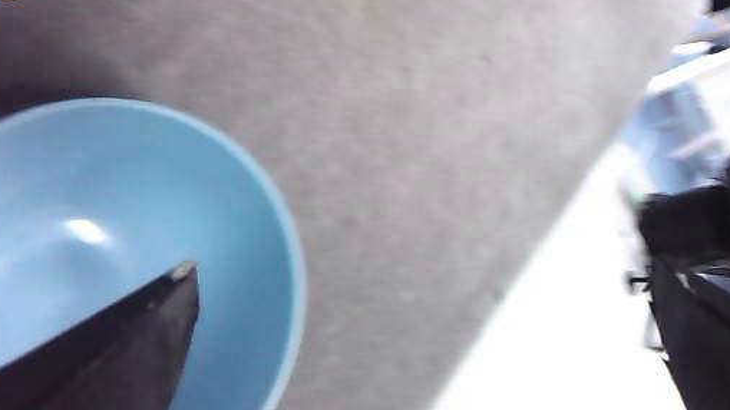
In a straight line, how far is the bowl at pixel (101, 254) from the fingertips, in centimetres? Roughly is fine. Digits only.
16
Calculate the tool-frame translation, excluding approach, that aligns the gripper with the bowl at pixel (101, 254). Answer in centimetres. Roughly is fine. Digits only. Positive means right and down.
-12, 5
